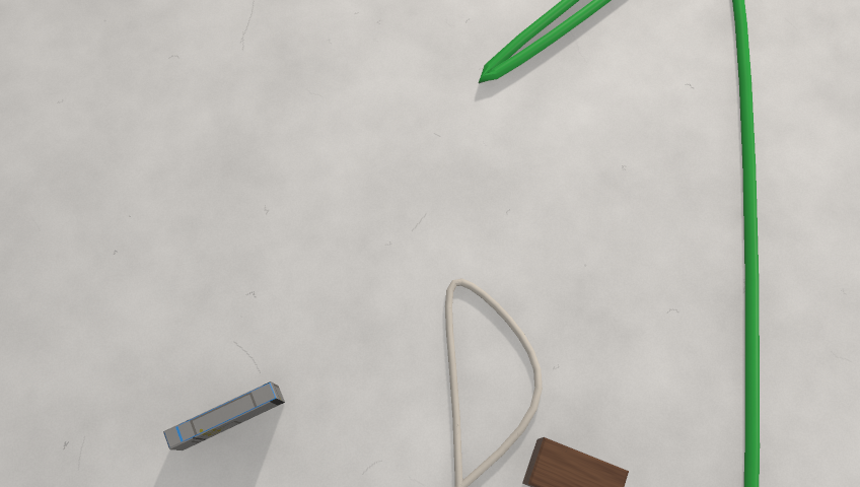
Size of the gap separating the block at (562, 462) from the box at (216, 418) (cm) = 13 centimetres
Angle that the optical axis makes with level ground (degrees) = 72 degrees
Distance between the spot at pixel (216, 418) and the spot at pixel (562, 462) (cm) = 17 centimetres
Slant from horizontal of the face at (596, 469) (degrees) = 0 degrees
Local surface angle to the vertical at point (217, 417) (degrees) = 89 degrees
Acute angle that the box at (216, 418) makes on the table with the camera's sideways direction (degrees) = 25 degrees
